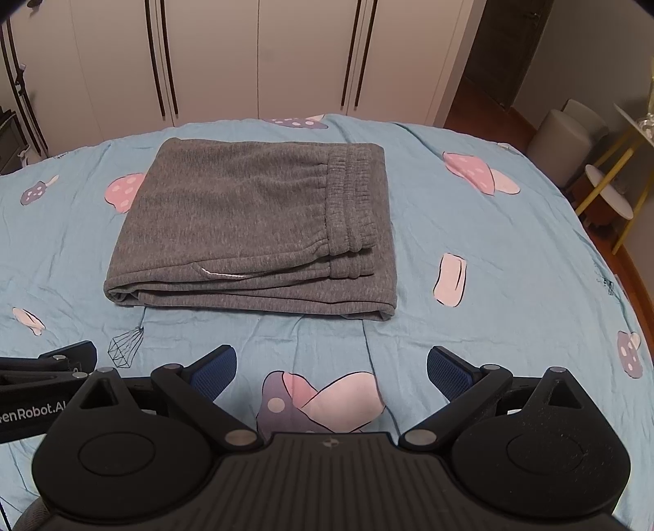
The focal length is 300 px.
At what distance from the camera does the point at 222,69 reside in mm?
1016

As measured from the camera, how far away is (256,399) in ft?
0.891

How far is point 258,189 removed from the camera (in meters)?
0.342

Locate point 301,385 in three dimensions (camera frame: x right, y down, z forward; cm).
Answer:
(-2.8, 10.1, 28.5)

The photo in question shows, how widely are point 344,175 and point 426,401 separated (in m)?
0.263

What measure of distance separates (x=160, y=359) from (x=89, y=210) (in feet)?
1.030

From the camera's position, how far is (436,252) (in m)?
0.386

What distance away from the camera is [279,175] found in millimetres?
354

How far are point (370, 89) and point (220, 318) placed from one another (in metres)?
1.320

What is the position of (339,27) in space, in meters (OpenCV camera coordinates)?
(0.040, -1.048, 0.930)

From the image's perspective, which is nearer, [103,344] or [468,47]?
[103,344]

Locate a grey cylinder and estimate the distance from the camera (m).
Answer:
(560, 143), 1.242 m

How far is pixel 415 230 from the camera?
1.314 ft

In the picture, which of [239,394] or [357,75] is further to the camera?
[357,75]

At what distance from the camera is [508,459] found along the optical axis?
0.043 metres

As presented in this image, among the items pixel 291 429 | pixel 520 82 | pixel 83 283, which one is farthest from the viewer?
pixel 520 82

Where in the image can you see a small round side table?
(609, 196)

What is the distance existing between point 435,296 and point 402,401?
0.447 ft

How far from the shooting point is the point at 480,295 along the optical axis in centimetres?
36.1
